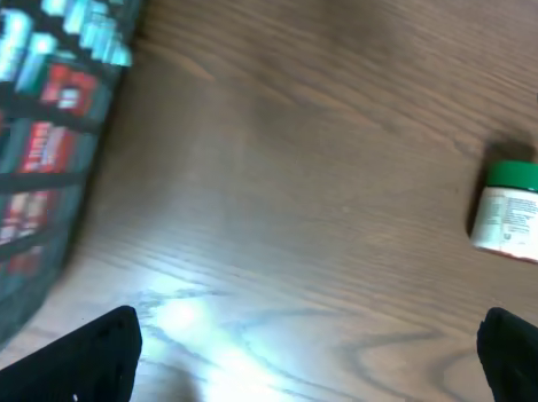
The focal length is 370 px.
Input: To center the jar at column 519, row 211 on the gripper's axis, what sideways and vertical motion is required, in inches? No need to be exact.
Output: right: 7, down: 3
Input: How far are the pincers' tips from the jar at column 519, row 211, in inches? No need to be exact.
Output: 12
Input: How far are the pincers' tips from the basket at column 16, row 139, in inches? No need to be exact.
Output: 6
